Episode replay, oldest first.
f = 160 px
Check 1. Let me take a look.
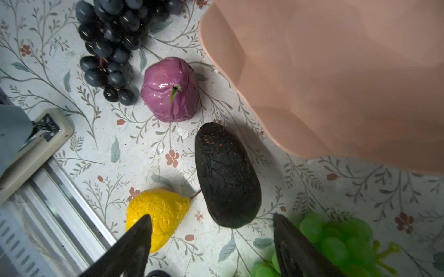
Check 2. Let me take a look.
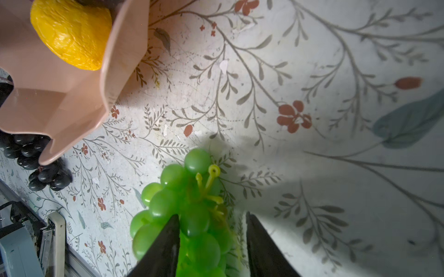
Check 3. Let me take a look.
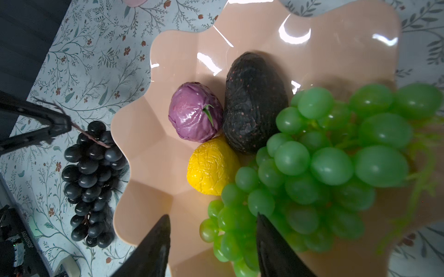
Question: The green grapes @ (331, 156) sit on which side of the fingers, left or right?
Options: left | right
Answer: right

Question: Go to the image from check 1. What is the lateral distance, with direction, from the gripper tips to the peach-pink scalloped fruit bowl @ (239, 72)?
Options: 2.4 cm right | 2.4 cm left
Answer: 2.4 cm right

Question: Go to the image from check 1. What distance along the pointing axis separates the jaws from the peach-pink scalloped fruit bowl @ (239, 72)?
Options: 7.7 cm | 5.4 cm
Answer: 7.7 cm

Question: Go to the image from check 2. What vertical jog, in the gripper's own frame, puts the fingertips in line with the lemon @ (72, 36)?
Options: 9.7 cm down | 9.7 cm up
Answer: 9.7 cm up

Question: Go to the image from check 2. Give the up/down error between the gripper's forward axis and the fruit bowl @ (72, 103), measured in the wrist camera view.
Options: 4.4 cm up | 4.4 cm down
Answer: 4.4 cm up

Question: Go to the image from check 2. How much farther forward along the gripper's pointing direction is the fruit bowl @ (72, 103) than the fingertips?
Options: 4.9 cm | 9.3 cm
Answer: 9.3 cm

